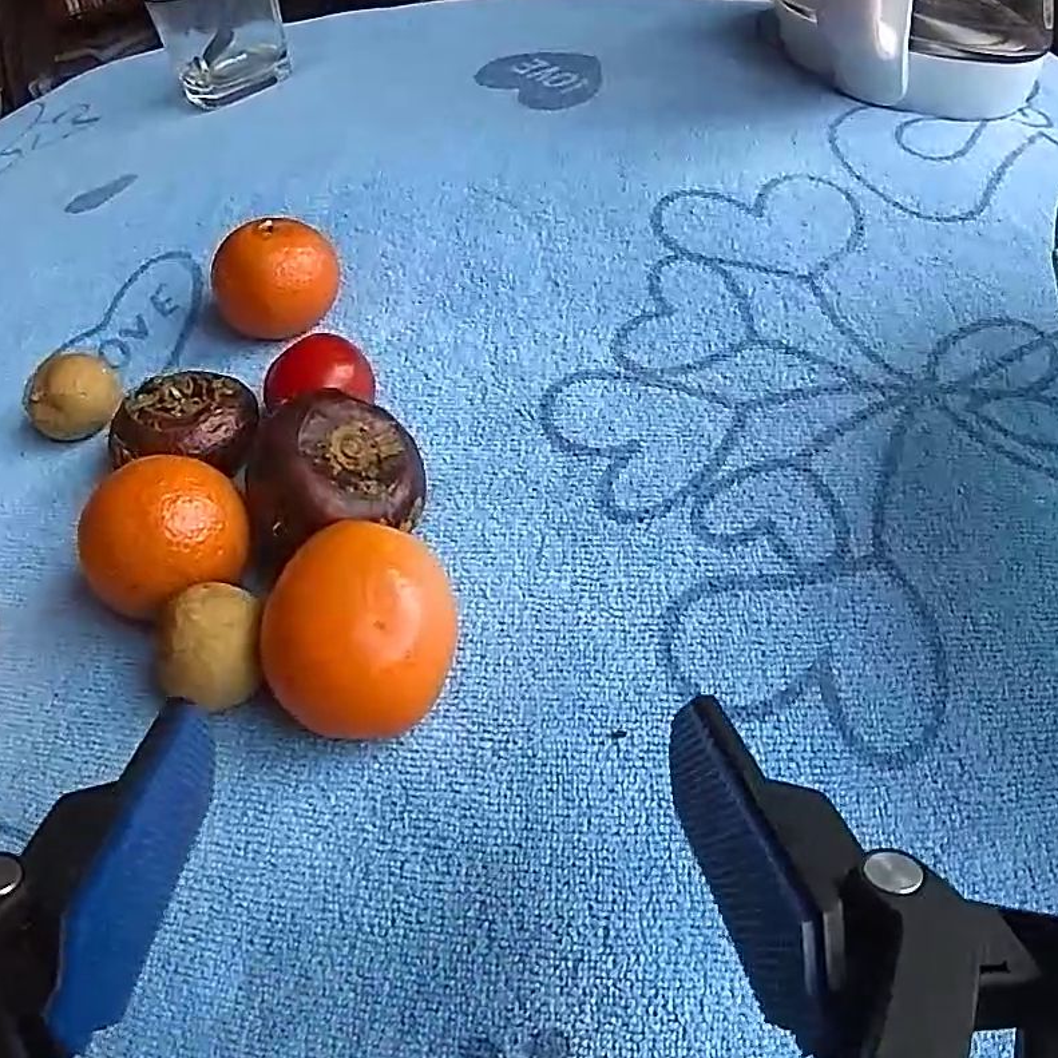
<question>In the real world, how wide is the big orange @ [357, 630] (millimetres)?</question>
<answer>37</answer>
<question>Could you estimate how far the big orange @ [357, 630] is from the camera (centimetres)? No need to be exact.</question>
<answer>14</answer>
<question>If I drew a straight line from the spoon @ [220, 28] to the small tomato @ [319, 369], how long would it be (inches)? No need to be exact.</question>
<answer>12</answer>
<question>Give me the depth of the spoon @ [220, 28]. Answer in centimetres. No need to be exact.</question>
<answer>38</answer>
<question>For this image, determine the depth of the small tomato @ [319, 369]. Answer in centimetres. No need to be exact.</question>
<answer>20</answer>
